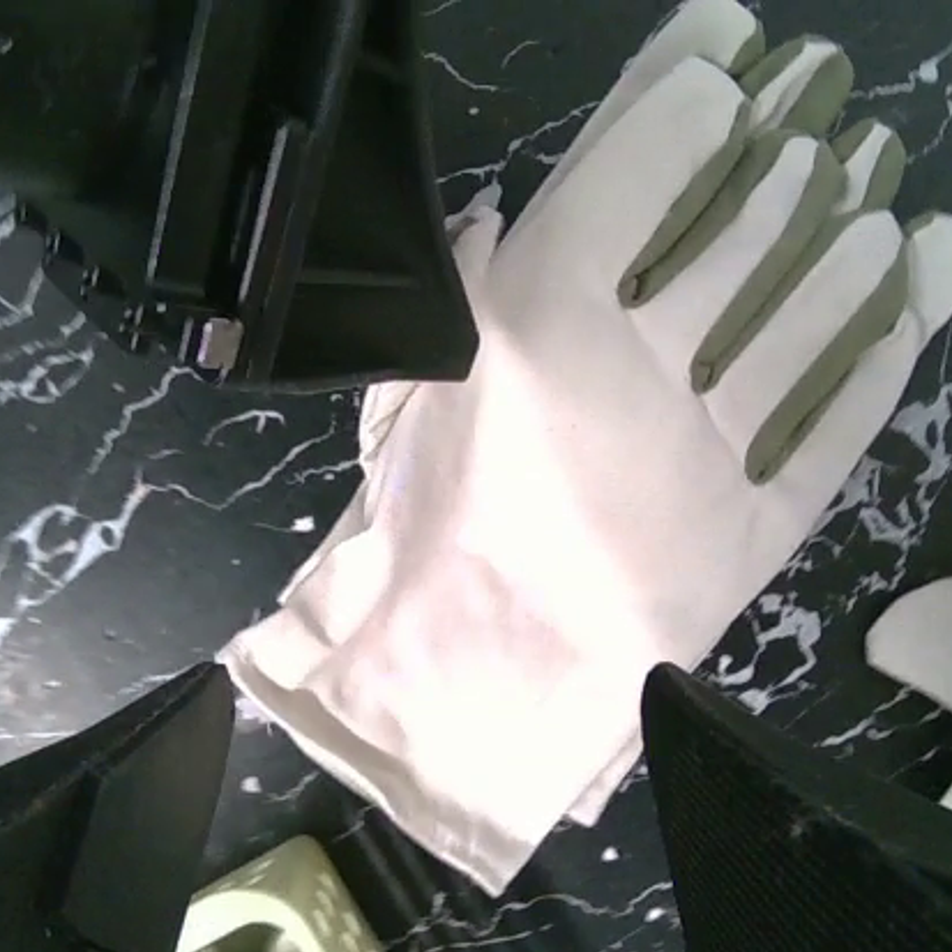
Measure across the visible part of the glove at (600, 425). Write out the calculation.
True size ≈ 27.5 cm
Edge pixels: (338, 776), (842, 105)
Size in the image = sqrt((842 - 338)^2 + (776 - 105)^2) = 839 px
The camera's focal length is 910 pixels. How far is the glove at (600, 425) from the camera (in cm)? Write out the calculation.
Distance = focal length * true size / size in the image = 910 * 27.5 / 839 = 29.8 cm
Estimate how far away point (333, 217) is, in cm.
17.9
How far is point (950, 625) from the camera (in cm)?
30.9
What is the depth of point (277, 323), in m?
0.167
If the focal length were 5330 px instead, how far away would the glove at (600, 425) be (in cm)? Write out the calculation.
Distance = focal length * true size / size in the image = 5330 * 27.5 / 839 = 174.7 cm
